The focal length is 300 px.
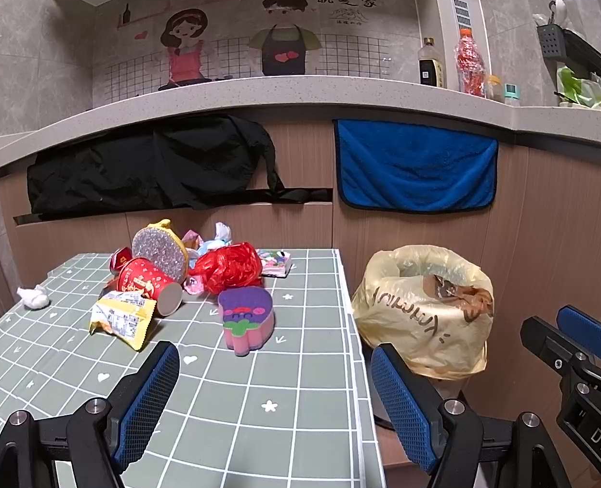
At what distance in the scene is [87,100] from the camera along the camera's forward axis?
915mm

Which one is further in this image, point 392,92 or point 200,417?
point 392,92

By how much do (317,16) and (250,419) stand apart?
4.002 feet

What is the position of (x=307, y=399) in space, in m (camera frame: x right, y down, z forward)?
(0.009, 0.144, 0.250)

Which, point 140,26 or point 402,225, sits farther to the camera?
point 140,26

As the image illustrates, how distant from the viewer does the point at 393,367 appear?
3.74 inches

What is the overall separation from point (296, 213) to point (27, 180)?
70.8 centimetres

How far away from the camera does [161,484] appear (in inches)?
5.89

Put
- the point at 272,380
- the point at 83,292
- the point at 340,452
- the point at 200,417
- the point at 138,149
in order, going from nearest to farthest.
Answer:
the point at 340,452 < the point at 200,417 < the point at 272,380 < the point at 83,292 < the point at 138,149

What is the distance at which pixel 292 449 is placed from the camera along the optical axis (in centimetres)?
19.7

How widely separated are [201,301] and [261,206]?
0.230 m

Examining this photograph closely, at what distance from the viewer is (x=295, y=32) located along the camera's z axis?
90.7 cm

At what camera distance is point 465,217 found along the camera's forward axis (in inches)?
22.40

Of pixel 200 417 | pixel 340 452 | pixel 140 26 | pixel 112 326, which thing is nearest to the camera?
pixel 340 452

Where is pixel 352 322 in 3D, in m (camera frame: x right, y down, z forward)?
(0.067, 0.099, 0.366)

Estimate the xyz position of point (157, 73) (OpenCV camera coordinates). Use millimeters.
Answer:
(-546, -697, 940)

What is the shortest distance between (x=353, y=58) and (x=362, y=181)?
719 mm

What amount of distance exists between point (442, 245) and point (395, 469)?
47.0cm

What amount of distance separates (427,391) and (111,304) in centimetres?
37.5

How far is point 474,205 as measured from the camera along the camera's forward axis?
0.551 metres

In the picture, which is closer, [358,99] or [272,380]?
[272,380]

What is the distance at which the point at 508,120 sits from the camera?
47.2cm

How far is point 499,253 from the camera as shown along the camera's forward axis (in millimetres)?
580
